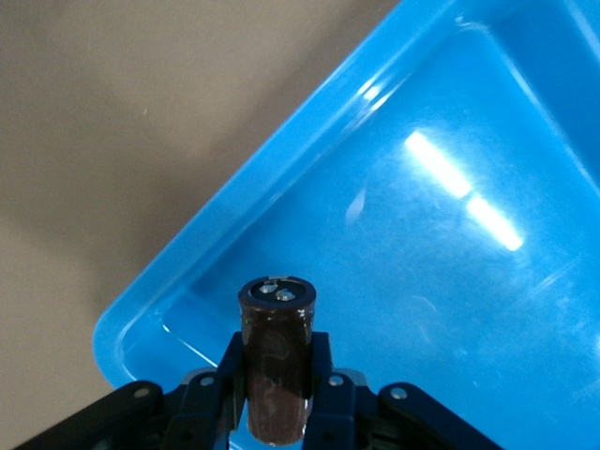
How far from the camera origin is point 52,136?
16.4 centimetres

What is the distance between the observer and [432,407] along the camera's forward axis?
104 mm

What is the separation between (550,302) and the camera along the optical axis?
19.5 centimetres

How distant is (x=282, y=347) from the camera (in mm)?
133

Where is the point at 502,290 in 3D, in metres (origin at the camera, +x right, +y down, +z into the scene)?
(0.106, 0.033, 0.192)

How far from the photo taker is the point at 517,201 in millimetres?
175

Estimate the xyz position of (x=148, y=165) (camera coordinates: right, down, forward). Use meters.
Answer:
(-0.072, -0.030, 0.169)

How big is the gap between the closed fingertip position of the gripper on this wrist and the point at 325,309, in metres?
0.042

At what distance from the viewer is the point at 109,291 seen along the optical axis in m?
0.193

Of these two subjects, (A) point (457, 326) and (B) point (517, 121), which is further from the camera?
(A) point (457, 326)

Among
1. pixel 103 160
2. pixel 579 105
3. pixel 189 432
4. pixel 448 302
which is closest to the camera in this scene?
pixel 189 432

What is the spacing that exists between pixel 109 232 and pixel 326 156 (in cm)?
11.5

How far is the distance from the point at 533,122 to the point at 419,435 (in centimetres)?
14.2

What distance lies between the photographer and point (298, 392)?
0.139m

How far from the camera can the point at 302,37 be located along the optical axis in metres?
0.151

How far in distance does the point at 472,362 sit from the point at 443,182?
111 millimetres

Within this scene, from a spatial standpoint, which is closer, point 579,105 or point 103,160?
point 579,105

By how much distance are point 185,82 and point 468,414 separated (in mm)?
244

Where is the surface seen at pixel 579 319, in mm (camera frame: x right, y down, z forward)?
(152, 50, 198)

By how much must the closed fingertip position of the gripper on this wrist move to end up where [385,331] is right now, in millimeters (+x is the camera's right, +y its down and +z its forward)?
(56, -6, 36)

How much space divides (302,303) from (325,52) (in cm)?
10.4

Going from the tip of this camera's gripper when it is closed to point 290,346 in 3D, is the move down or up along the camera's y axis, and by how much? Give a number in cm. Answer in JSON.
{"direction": "up", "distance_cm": 1.9}

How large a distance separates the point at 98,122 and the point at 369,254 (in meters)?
0.141

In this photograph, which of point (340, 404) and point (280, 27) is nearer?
point (340, 404)

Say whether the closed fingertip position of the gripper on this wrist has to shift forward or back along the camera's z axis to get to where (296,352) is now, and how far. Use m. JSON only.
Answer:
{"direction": "back", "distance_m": 0.029}

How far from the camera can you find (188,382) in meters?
0.118

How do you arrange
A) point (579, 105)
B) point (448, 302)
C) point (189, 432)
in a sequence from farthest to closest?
point (448, 302)
point (579, 105)
point (189, 432)
